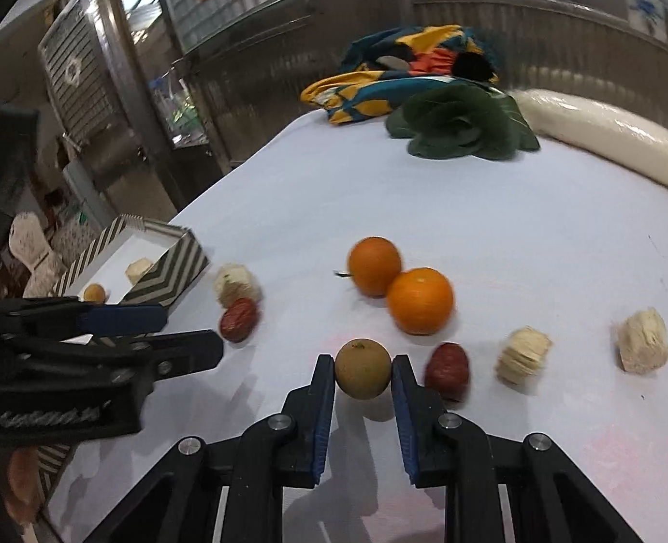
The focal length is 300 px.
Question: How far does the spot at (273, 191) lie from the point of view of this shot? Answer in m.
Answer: 0.305 meters.

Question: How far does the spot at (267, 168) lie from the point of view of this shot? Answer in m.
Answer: 0.360 meters.

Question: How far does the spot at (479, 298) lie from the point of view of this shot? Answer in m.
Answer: 0.151 meters.

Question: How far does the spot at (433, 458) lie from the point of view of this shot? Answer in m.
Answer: 0.062 meters.

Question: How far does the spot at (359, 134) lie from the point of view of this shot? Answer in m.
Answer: 0.370 meters.

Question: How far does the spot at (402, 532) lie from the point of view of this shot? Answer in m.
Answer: 0.082 meters.

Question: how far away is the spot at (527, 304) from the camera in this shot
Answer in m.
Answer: 0.139 meters.

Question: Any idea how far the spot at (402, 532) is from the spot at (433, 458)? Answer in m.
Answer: 0.059 meters.

